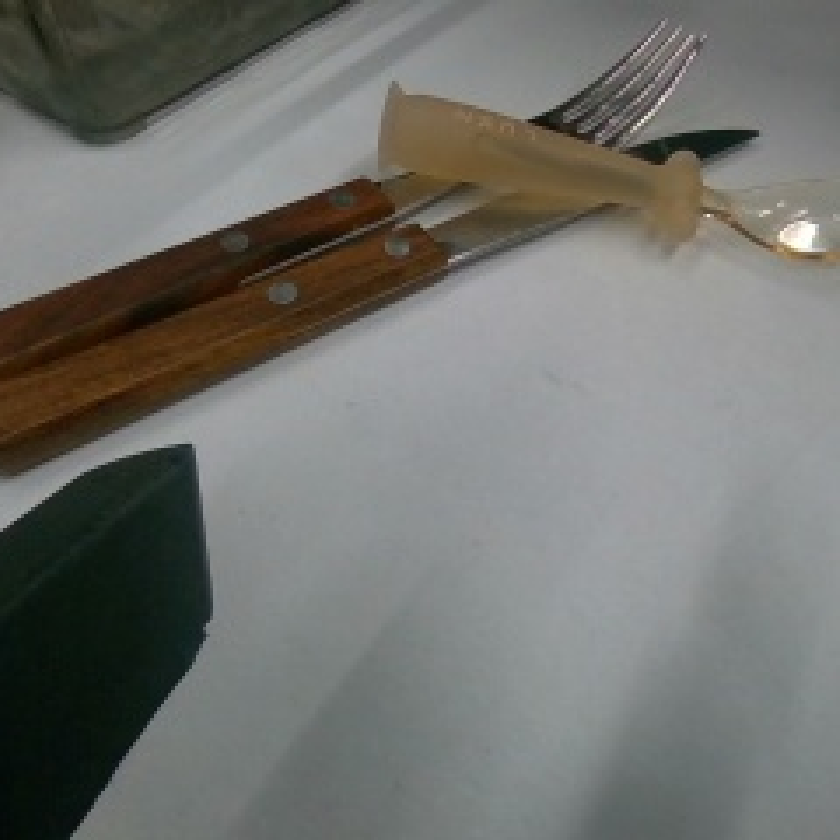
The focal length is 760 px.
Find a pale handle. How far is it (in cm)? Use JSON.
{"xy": [456, 141], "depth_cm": 17.7}
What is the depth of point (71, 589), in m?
0.06
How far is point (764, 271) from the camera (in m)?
0.19
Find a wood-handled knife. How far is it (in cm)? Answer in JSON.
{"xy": [47, 411], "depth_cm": 13.3}
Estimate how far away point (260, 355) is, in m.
0.15
